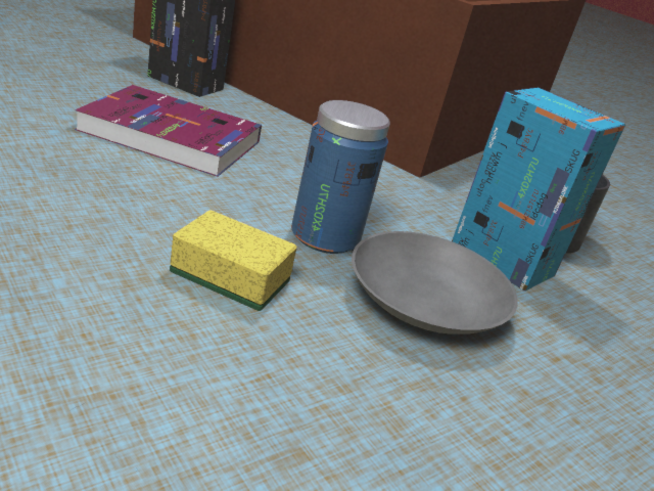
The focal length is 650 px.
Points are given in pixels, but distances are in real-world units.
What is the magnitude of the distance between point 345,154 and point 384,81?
0.298 m

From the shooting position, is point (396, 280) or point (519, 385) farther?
point (396, 280)

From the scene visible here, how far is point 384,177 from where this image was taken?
0.837 m

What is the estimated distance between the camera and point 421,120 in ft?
2.733

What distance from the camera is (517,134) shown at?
632mm

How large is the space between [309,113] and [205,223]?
0.416 metres

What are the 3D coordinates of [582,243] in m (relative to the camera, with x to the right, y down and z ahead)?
(0.306, -0.002, 0.790)

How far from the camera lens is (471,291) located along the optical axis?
0.628 m

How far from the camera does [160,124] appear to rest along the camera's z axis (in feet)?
2.524

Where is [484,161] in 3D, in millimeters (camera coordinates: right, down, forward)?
(159, -85, 664)

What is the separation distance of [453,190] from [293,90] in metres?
0.279

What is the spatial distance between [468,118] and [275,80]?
0.285 m

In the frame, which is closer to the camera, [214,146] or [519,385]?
[519,385]

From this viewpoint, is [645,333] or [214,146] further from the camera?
[214,146]

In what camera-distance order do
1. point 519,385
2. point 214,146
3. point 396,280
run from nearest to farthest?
point 519,385 < point 396,280 < point 214,146

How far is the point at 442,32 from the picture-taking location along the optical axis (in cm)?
78.2

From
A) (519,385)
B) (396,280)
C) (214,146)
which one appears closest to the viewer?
(519,385)

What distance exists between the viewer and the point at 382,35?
83.2 cm

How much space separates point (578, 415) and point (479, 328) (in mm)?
99

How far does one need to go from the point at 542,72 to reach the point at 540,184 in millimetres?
489

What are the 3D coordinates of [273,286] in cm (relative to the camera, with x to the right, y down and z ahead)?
(-4.5, 3.5, 55.0)

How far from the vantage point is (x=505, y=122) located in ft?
2.093

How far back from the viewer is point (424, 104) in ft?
2.704
